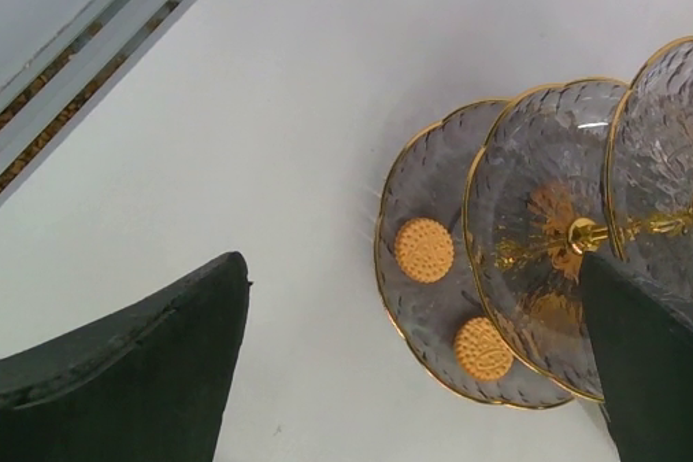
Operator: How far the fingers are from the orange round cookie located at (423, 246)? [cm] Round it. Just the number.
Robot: 30
